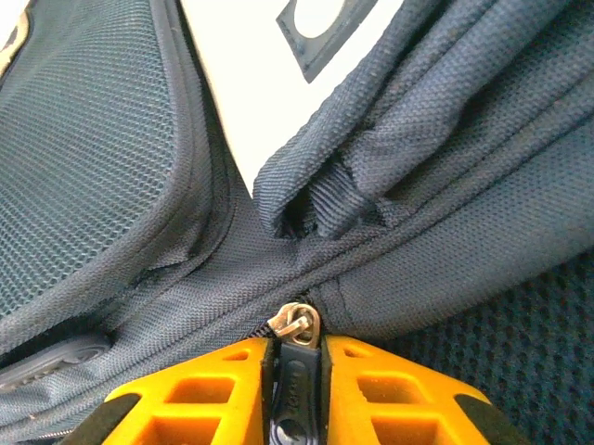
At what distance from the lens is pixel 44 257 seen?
0.092 m

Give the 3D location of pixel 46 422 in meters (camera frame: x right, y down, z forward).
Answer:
(-0.078, 0.063, 0.113)

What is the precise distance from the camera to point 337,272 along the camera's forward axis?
79mm

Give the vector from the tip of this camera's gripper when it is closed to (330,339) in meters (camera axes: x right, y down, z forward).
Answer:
(0.008, -0.006, -0.008)

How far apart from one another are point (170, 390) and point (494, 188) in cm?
6.8

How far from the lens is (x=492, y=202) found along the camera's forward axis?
0.065 meters

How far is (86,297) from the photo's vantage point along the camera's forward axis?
89 millimetres

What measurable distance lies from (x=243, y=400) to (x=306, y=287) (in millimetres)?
29

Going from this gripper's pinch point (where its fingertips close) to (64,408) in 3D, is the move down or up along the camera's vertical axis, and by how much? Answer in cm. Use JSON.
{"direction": "down", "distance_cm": 2.3}

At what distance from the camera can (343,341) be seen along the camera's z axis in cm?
8.5

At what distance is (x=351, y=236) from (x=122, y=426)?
0.167ft

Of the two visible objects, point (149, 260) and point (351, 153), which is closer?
point (351, 153)

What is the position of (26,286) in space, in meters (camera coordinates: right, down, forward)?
(-0.066, 0.016, 0.089)

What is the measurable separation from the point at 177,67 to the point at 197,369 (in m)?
0.085

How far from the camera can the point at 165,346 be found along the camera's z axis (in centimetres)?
9.6

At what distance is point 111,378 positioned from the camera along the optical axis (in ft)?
0.339

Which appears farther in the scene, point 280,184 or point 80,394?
point 80,394

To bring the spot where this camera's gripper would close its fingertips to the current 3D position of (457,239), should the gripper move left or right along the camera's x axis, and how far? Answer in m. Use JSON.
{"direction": "right", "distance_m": 0.030}

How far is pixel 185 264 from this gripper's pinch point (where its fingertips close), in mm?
37

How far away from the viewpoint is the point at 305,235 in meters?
0.082

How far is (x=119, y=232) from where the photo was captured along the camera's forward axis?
0.087m

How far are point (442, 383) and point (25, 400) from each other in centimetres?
12.0

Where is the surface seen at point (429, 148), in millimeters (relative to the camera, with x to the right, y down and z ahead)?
(23, -12, 61)

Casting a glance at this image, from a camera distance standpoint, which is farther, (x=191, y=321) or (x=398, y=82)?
(x=191, y=321)
